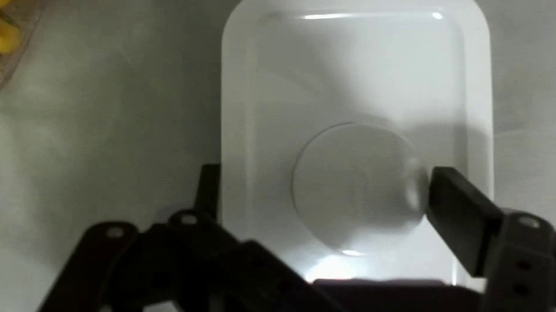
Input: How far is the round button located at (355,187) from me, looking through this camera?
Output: Approximately 17.8 cm.
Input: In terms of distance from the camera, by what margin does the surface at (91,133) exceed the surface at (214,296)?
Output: by 10.2 cm
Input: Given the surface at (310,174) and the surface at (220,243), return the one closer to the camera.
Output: The surface at (220,243) is closest.
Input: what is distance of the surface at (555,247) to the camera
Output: Around 12.1 cm.
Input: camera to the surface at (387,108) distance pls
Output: Depth: 18.1 cm.
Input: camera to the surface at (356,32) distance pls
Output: The depth is 17.7 cm.
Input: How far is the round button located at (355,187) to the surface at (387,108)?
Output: Best guess: 3.5 cm.
